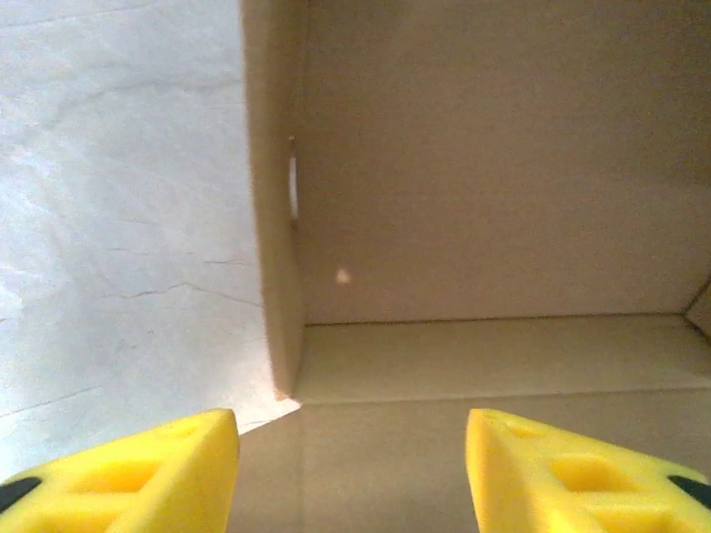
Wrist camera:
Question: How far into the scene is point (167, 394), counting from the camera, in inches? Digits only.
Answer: 9.7

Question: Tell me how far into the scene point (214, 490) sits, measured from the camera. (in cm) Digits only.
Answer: 8.0

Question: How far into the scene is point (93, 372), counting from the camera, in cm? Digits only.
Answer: 23.8

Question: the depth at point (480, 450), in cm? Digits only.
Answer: 8.5

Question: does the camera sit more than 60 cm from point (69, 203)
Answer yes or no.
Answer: no

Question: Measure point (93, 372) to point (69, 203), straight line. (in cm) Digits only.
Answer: 9.4

